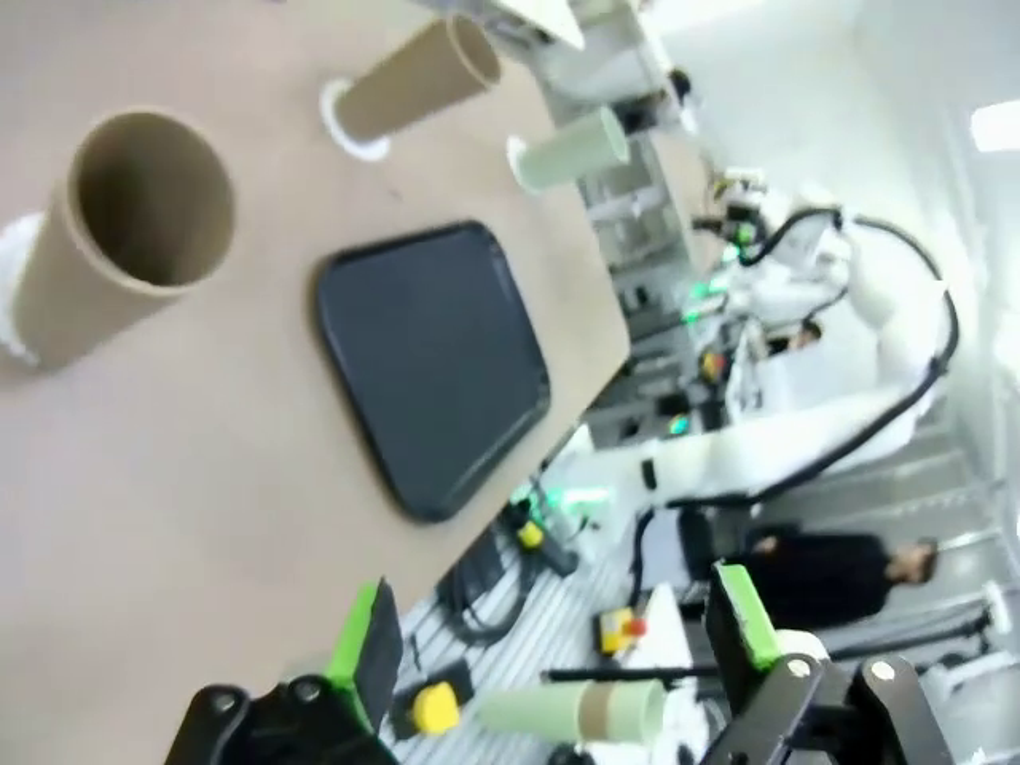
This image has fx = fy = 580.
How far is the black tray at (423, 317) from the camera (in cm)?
59.6
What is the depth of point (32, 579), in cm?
23.1
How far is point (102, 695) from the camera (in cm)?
24.5
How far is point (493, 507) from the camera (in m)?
0.63
